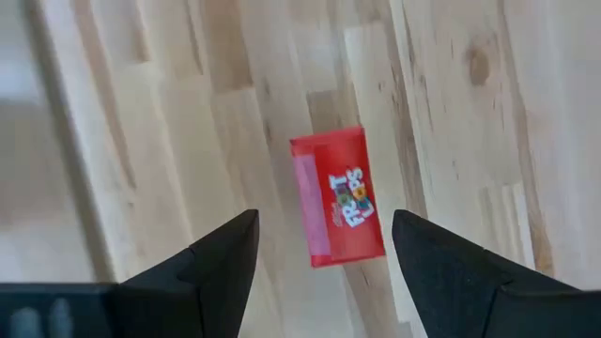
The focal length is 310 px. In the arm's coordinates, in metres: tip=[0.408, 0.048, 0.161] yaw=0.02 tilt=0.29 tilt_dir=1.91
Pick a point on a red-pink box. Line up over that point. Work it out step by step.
Red-pink box: pixel (340, 196)
Spot straight below the gripper: (331, 201)
Error right in the picture ≈ 0.005 m
Error up in the picture ≈ 0.003 m
Picture right, in the arm's axes = (cos(yaw), sin(yaw)) = (cos(0.02), sin(0.02)) = (1.000, 0.020)
Picture up, in the arm's axes = (-sin(yaw), cos(yaw)) = (-0.020, 1.000)
Move = error right × picture right + error up × picture up = 0.005 × (1.000, 0.020) + 0.003 × (-0.020, 1.000) = (0.005, 0.003) m
Target = tip + move = (0.408, 0.048) + (0.005, 0.003) = (0.413, 0.051) m
Length of the move = √(0.005² + 0.003²) = 0.006 m
Lined up before moving (within 0.02 m)? 0.006 < 0.02, so yes
